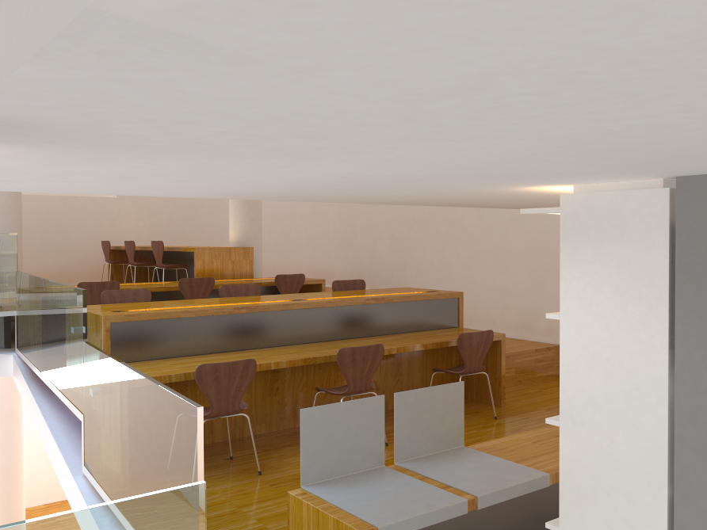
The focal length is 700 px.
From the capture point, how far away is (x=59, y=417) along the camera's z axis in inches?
209

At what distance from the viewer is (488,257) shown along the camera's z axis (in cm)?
790

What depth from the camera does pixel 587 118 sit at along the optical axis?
95 centimetres

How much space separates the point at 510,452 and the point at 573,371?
1.49 meters

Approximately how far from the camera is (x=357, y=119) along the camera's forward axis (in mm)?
947

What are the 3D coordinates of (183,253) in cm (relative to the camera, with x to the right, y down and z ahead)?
(-247, -16, 1016)

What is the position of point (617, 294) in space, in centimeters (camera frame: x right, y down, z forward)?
(75, 8, 201)

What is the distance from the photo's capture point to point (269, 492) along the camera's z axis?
3868 mm

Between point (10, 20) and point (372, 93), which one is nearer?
point (10, 20)

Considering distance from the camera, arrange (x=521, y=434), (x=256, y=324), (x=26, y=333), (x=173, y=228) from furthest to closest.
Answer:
(x=173, y=228) → (x=26, y=333) → (x=256, y=324) → (x=521, y=434)

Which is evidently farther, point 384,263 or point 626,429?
point 384,263

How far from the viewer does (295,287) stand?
7.74 m

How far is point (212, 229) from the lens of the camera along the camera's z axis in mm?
12201

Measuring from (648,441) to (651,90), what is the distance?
4.70ft

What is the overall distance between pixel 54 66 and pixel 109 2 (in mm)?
206

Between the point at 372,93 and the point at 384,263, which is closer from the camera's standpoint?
the point at 372,93

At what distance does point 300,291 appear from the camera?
28.3 ft

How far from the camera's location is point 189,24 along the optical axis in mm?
526

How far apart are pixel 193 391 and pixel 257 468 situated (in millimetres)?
757

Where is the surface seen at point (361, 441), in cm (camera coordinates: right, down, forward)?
(4, 79, 317)

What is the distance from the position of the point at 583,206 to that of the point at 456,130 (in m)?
1.16

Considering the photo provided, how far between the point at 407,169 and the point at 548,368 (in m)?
5.81

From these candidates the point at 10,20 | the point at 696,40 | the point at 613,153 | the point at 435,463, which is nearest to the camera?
the point at 696,40
